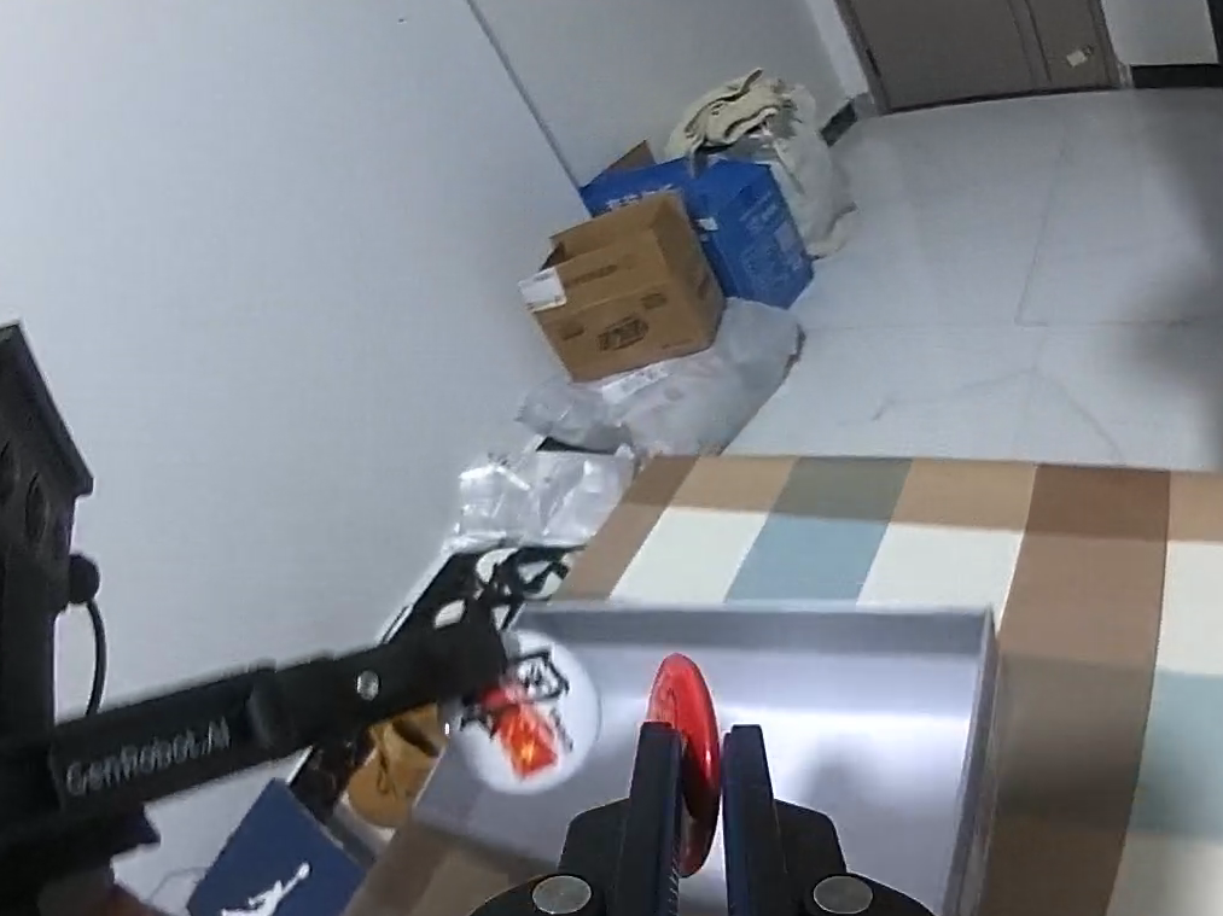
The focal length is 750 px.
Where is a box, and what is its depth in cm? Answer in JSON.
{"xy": [624, 290], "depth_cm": 109.6}
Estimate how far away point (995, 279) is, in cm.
119.7
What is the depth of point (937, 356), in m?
1.112
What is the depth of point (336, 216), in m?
0.916
